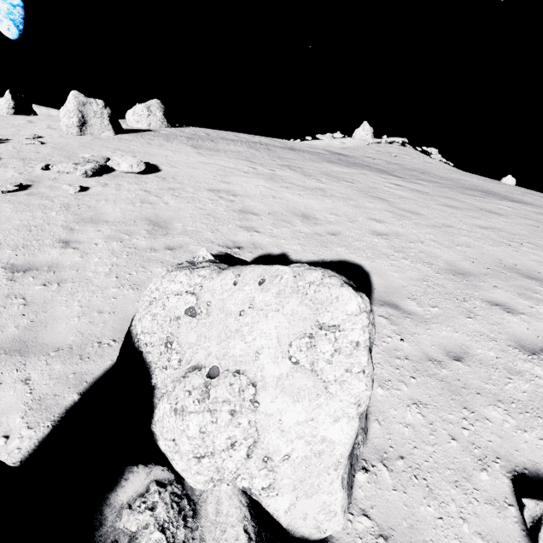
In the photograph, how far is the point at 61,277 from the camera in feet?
17.1

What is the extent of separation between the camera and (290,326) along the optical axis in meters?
2.24

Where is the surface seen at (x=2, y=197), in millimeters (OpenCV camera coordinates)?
(-7958, -2185, 8084)

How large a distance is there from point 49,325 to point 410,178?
17024mm

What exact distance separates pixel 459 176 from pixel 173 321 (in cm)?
2498

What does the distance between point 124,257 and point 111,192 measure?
434cm

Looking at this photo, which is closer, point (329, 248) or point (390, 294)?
point (390, 294)

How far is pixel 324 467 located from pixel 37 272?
5997 mm

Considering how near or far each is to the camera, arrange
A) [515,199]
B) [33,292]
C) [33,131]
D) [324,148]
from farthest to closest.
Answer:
[324,148] → [33,131] → [515,199] → [33,292]

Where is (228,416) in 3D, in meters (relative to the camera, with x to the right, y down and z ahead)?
(-0.33, 1.12, 2.12)

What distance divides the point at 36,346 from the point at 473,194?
17.8 meters

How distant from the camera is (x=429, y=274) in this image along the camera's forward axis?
20.0 feet

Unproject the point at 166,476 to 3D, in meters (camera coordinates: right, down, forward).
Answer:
(-0.82, 1.61, 2.14)

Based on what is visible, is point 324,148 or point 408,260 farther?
point 324,148

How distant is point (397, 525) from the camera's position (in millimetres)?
2529

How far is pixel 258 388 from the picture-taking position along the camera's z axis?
7.15ft

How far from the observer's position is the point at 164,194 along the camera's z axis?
911cm

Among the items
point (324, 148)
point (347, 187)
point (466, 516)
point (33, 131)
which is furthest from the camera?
point (324, 148)

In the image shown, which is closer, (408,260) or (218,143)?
(408,260)

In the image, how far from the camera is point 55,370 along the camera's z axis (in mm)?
3608

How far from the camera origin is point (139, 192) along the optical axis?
29.8ft

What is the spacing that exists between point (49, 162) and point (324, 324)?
1418 cm

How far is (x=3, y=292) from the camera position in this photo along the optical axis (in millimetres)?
4770
